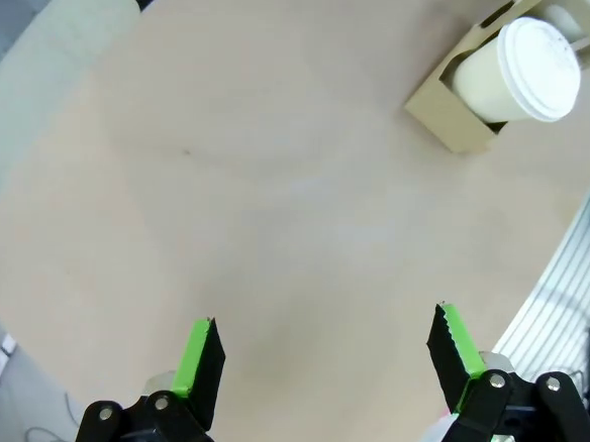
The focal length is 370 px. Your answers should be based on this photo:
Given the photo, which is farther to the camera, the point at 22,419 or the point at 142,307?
the point at 22,419

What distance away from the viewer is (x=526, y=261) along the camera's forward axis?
40.6 cm

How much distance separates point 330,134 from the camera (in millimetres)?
387

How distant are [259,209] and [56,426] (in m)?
1.220

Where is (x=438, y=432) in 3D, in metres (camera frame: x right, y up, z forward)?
(0.240, -0.354, 0.510)

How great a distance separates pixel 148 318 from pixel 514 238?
44.7cm

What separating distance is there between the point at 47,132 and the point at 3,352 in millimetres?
1074

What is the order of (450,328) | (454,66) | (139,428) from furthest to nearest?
(454,66) > (450,328) > (139,428)

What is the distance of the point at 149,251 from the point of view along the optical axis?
1.211 feet

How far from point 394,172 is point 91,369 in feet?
1.374

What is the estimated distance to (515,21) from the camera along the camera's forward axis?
0.224 m

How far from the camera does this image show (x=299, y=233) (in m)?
0.382

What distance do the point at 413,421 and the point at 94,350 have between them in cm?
39.2

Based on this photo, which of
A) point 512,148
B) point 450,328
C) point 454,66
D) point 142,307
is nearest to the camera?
point 450,328

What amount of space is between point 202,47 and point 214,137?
0.111 meters

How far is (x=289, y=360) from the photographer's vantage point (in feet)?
1.242

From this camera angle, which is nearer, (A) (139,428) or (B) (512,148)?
(A) (139,428)

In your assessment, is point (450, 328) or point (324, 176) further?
point (324, 176)

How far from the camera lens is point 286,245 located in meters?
0.381

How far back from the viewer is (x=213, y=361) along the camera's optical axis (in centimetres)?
12.1

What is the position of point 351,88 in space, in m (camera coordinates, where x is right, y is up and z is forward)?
(0.062, 0.150, 0.391)

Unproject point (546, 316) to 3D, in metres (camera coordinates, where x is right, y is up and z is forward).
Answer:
(0.466, -0.175, 0.552)

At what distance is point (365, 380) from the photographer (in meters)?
0.385
